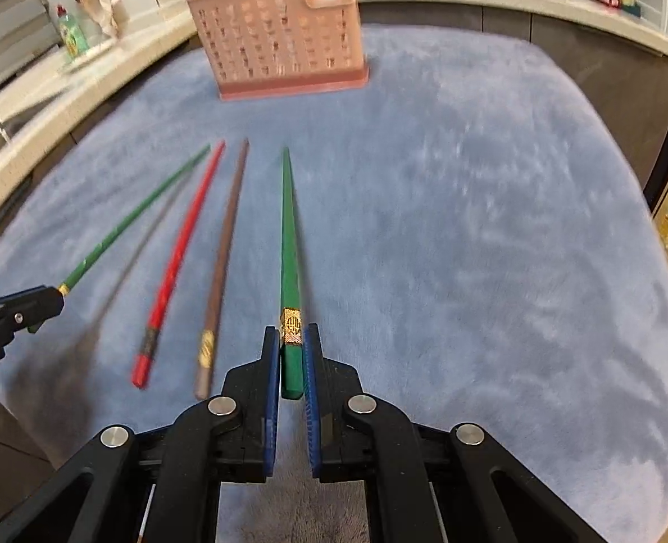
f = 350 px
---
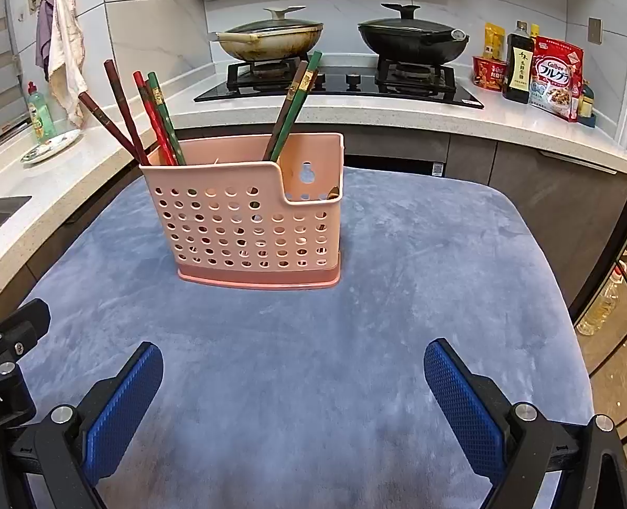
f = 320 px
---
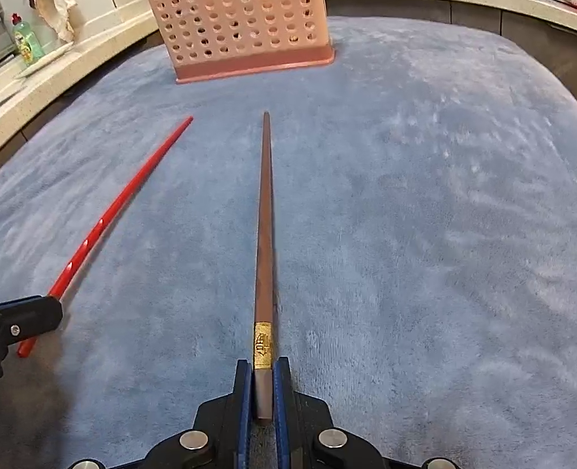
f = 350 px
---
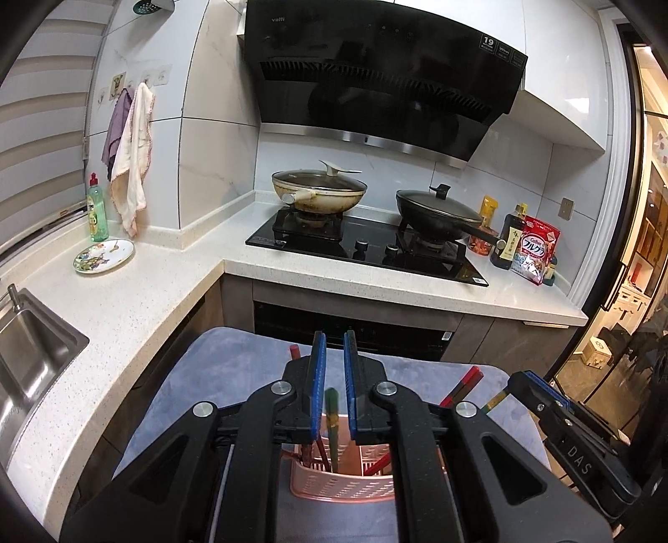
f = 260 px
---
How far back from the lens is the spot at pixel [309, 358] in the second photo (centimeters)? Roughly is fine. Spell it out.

Twenty-eight centimetres

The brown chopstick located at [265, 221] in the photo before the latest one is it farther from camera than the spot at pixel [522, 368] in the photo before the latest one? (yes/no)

Yes

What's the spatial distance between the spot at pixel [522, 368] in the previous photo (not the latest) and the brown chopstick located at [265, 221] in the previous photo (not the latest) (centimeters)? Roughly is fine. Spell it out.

Fourteen centimetres

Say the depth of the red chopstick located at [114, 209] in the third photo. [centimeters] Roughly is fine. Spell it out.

Twenty-two centimetres

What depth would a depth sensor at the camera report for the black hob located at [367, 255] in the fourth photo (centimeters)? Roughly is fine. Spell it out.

Seventy-six centimetres

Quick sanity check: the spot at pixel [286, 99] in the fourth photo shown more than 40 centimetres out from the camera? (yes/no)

Yes

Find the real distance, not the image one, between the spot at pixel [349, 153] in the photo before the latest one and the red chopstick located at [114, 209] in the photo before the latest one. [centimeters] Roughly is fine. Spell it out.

Sixteen centimetres

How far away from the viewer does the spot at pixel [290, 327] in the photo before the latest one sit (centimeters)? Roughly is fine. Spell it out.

Fourteen centimetres

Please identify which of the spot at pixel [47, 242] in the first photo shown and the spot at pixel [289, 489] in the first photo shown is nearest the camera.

The spot at pixel [289, 489] in the first photo shown

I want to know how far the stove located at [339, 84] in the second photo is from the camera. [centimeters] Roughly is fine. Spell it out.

Seventy-nine centimetres

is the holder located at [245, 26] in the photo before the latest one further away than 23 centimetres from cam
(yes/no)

Yes

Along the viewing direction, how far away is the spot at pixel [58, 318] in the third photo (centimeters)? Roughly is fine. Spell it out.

Sixteen centimetres

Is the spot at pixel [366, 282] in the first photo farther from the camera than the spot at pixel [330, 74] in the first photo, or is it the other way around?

The spot at pixel [330, 74] in the first photo

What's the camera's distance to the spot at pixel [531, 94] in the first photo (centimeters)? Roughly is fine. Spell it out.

Thirty-one centimetres

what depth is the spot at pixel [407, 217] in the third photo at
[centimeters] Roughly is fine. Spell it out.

Eighteen centimetres

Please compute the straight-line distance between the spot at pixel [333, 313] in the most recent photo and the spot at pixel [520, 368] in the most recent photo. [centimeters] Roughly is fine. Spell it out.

Seventy-eight centimetres

